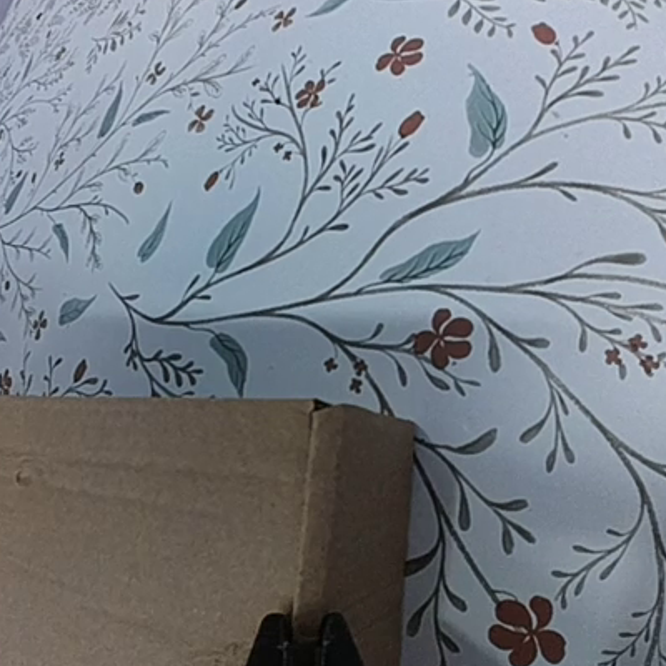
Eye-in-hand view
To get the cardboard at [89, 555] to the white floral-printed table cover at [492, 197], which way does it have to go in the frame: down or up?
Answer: up
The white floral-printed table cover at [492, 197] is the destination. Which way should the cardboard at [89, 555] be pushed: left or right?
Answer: right
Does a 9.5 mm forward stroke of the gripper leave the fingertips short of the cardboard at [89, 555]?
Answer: Yes
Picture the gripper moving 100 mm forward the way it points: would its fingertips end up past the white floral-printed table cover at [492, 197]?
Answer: Yes
